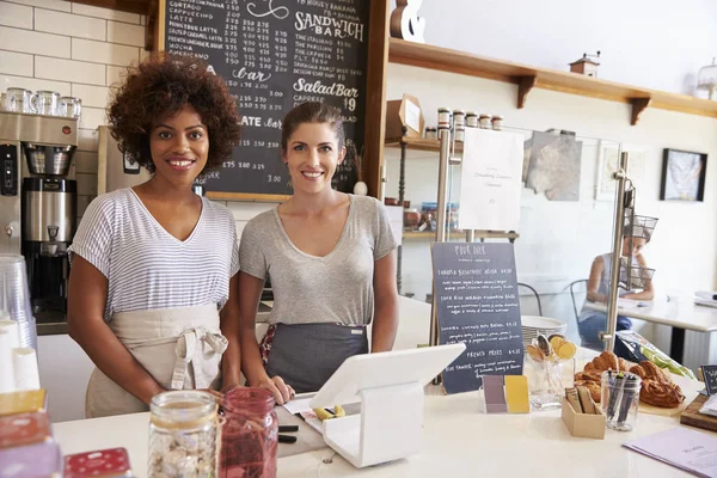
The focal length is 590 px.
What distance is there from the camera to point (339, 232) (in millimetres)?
1546

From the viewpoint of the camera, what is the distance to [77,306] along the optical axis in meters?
1.27

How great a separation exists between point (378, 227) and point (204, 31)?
1729 mm

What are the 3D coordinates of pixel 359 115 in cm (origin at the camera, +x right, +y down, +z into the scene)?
(0, -68, 321)

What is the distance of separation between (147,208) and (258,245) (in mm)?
290

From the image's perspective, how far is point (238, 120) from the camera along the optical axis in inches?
61.9

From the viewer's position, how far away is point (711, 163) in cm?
544

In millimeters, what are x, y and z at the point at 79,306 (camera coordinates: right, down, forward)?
(-604, 146, 1268)

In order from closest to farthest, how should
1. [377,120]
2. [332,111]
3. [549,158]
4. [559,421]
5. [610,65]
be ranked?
[559,421]
[332,111]
[549,158]
[377,120]
[610,65]

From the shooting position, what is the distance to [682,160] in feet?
16.9

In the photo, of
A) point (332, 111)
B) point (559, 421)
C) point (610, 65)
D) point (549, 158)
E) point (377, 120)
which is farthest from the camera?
point (610, 65)

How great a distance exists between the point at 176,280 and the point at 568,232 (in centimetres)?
156

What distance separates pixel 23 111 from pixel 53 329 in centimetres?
91

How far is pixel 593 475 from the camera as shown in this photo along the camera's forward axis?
3.41 ft

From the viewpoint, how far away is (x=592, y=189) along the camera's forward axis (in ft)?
7.10

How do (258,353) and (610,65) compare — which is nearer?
(258,353)

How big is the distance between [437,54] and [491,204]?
216cm

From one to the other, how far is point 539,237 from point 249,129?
1512 millimetres

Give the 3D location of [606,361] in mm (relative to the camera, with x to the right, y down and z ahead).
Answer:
(666, 329, 1574)

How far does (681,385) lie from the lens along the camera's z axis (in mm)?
1654

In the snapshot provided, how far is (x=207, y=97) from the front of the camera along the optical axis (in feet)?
4.74

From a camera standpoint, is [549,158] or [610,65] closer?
[549,158]

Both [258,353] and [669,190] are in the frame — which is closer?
[258,353]
